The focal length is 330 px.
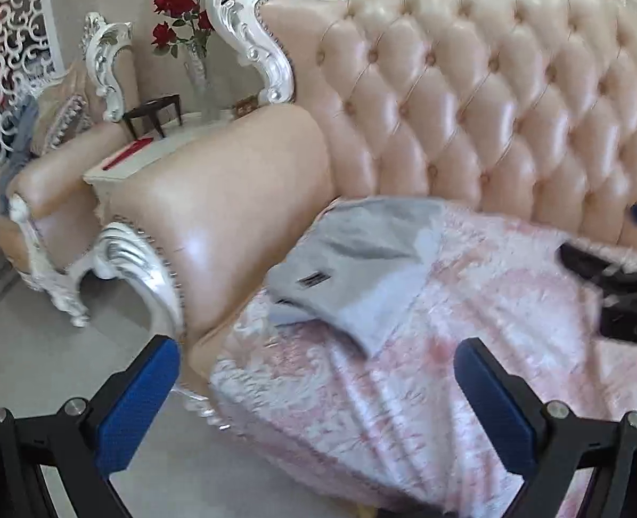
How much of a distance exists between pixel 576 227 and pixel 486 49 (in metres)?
0.463

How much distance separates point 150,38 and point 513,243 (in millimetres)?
1532

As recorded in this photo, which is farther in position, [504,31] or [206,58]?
[206,58]

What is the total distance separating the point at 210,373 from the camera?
39.9 cm

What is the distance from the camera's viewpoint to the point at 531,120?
55.2 centimetres

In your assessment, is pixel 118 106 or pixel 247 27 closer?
pixel 247 27

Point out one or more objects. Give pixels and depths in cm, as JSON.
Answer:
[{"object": "armrest", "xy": [217, 212], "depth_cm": 50.1}]

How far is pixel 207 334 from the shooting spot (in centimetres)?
45.5

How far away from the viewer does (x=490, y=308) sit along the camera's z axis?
430 mm

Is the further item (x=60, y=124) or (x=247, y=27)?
(x=60, y=124)

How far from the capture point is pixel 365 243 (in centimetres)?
51.3

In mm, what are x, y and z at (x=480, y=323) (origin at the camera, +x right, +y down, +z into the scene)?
(226, 91, 410)

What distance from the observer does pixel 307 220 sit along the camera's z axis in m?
0.709

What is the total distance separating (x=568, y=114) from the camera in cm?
50.1

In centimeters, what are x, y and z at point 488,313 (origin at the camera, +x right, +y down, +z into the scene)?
(24.6, 8.0, 42.3)

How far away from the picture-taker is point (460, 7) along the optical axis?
1.750 feet

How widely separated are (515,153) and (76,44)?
240.7cm

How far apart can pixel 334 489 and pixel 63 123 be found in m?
1.729
